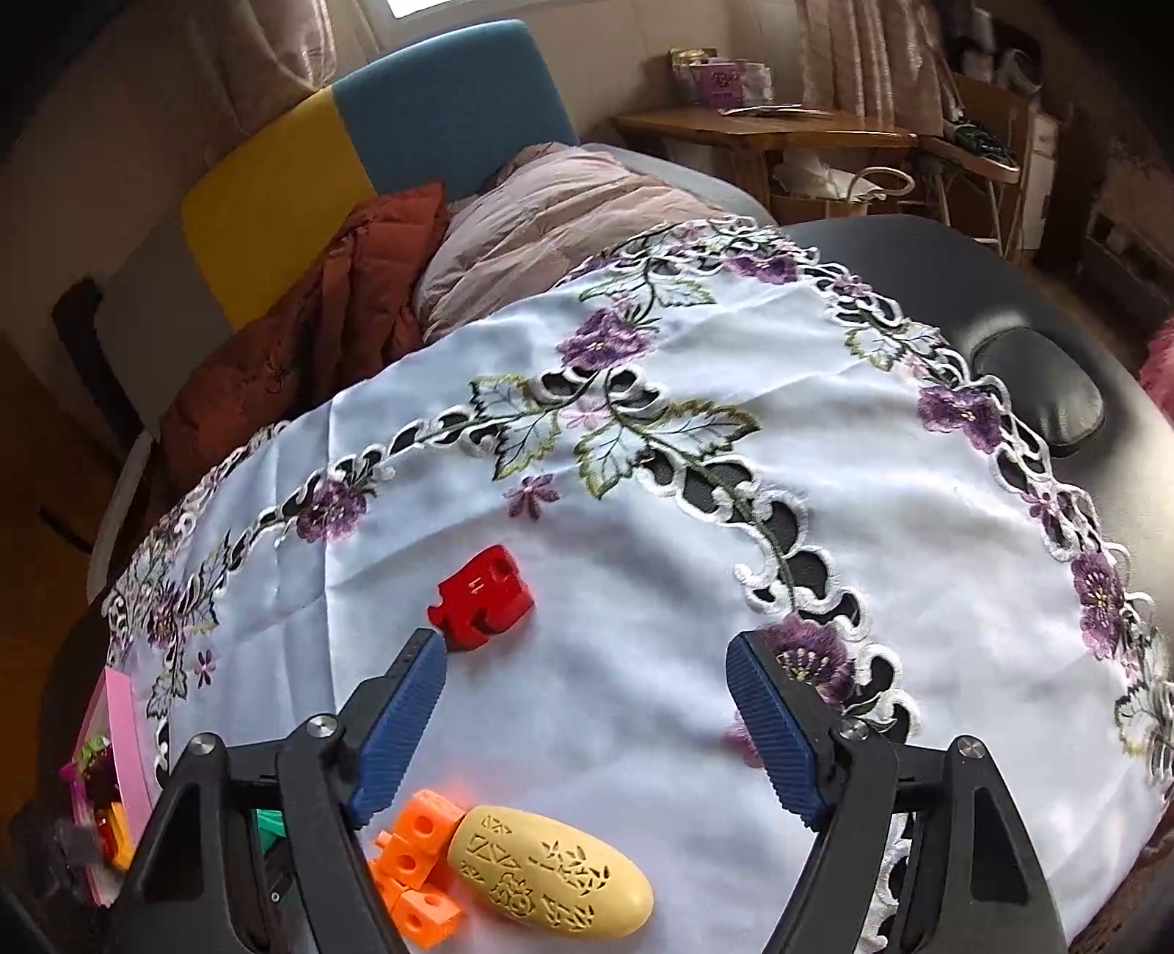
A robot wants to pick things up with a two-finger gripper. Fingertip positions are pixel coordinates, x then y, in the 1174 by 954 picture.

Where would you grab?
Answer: [[459, 556], [504, 652]]

